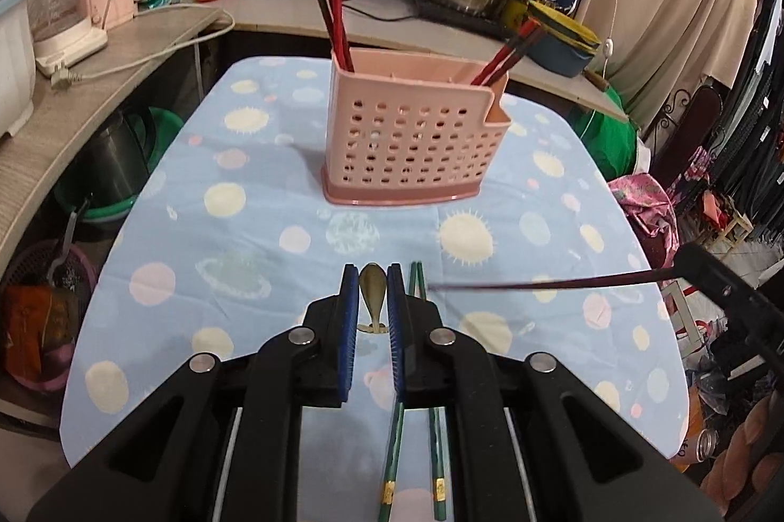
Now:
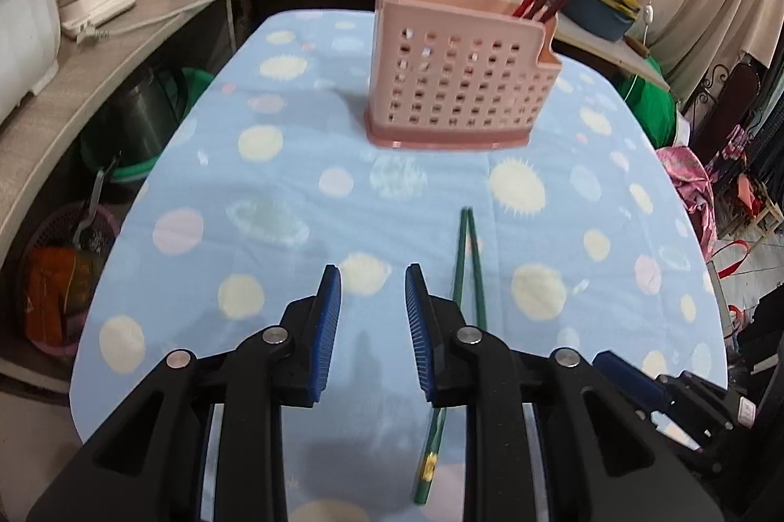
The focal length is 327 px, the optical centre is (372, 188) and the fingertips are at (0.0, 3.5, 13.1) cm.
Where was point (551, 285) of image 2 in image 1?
[498, 330]
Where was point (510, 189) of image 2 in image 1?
[459, 241]
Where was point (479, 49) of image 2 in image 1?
[428, 115]
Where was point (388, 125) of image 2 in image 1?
[342, 185]
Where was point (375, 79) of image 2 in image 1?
[331, 140]
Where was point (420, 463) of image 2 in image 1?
[381, 488]
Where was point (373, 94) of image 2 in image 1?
[329, 154]
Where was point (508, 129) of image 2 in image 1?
[458, 183]
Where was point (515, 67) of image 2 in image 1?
[463, 128]
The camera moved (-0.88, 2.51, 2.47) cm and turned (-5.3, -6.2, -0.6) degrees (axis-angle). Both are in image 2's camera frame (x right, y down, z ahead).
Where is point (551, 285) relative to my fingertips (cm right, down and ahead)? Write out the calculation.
Match in image 1: (498, 330)
Lens distortion: too large to triangulate
Estimated depth ≈ 23.7 cm
Right of the camera ≈ 15.2 cm
Down from the camera ≈ 8.3 cm
Offset = (right, down, depth) - fingertips = (15.2, 8.3, 23.7) - (0.0, 3.5, 13.1) = (15.2, 4.8, 10.6) cm
Between the fingers? no
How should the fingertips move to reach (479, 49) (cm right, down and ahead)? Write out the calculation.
Match in image 1: (428, 115)
Lens distortion: too large to triangulate
Estimated depth ≈ 23.7 cm
Right of the camera ≈ 8.7 cm
Down from the camera ≈ -11.2 cm
Offset = (right, down, depth) - fingertips = (8.7, -11.2, 23.7) - (0.0, 3.5, 13.1) = (8.7, -14.7, 10.6) cm
Between the fingers? no
